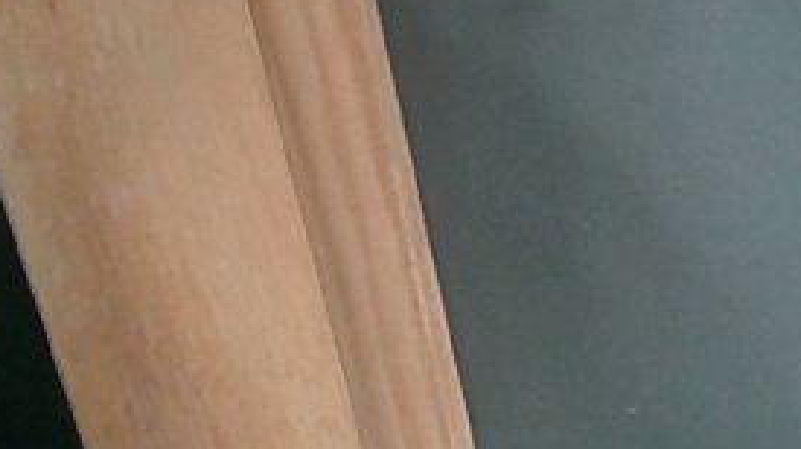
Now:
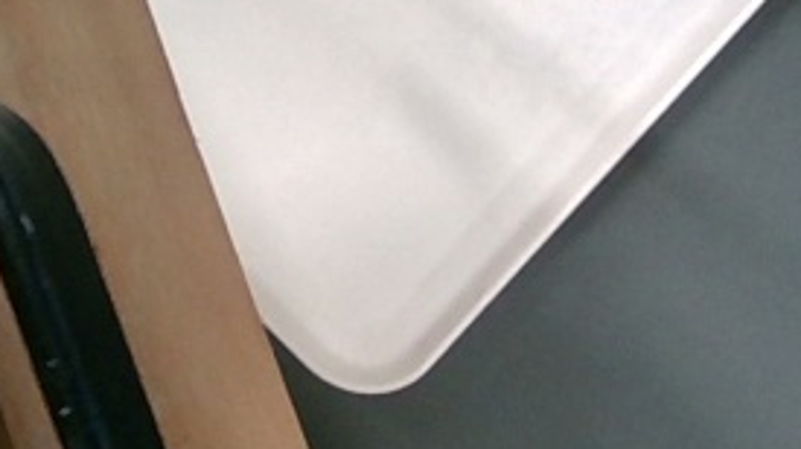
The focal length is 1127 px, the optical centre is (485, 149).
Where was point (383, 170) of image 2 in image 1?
out of view
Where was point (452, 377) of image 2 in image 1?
out of view
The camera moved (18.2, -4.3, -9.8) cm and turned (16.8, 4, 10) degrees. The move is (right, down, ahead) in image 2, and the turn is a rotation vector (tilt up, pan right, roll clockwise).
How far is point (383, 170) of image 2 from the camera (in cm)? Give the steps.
Same point in image 1: out of view, so can't triangulate
Estimated depth ≈ 41.3 cm
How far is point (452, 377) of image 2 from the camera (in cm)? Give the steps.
Same point in image 1: out of view, so can't triangulate
Estimated depth ≈ 42.1 cm
